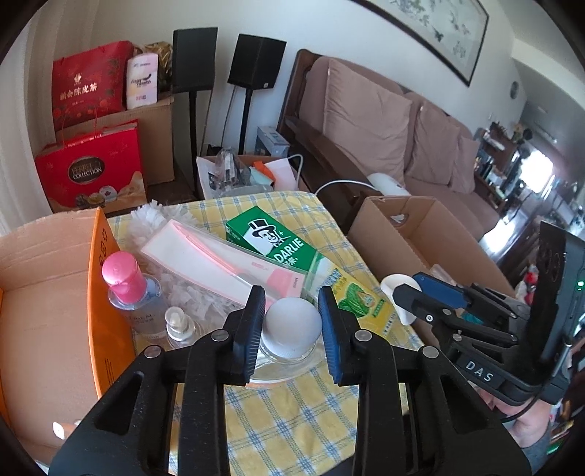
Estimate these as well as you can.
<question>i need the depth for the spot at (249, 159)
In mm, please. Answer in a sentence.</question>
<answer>From where the picture was taken, the spot at (249, 159) is about 760 millimeters away.</answer>
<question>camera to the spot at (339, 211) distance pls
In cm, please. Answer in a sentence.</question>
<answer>Relative to the camera, the spot at (339, 211) sits at a depth of 59.8 centimeters.</answer>
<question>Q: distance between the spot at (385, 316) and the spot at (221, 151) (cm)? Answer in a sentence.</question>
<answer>The vector from the spot at (385, 316) to the spot at (221, 151) has a length of 68.2 centimeters.</answer>
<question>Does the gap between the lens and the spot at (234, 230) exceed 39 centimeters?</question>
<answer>No</answer>
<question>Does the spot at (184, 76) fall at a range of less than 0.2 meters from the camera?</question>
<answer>No</answer>
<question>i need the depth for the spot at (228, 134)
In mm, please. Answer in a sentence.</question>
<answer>Looking through the camera, the spot at (228, 134) is about 950 millimeters away.</answer>
